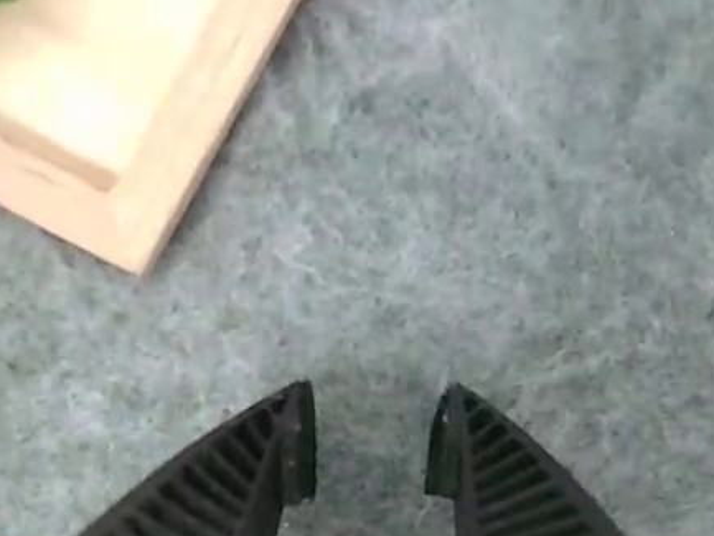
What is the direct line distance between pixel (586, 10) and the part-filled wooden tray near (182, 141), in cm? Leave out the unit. 7.8
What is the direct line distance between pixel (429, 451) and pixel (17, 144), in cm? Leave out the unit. 8.5
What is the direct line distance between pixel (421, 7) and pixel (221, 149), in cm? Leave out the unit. 4.4
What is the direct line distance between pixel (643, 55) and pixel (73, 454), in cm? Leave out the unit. 12.6
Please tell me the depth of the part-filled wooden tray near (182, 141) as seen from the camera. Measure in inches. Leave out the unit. 4.8
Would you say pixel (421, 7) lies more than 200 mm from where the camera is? no
